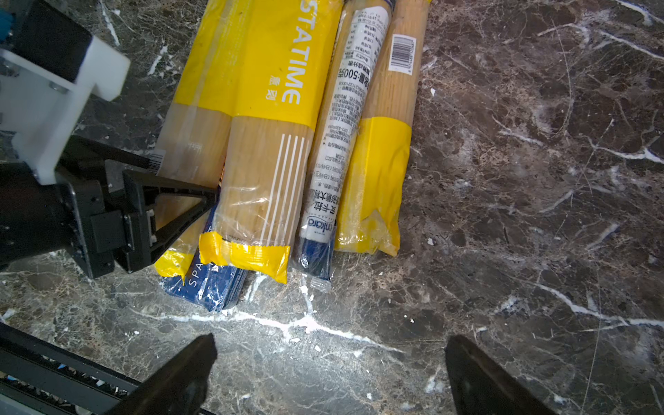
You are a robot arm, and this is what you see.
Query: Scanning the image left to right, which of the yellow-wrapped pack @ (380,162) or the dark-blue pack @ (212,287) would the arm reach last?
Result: the yellow-wrapped pack
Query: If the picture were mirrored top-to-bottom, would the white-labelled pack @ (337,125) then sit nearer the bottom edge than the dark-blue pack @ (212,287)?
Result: yes
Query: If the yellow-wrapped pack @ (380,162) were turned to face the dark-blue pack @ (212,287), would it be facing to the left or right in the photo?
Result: left
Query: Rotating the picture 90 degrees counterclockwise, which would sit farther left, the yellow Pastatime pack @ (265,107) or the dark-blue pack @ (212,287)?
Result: the yellow Pastatime pack
